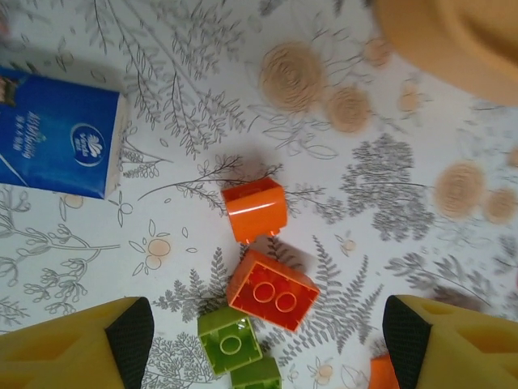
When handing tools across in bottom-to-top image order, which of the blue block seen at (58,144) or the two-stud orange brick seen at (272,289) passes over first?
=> the two-stud orange brick
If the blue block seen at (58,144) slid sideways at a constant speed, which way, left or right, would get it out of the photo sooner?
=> left
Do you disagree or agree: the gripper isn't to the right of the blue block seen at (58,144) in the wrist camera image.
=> disagree
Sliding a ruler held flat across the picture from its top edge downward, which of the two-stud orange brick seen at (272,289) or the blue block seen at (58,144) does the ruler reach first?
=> the blue block
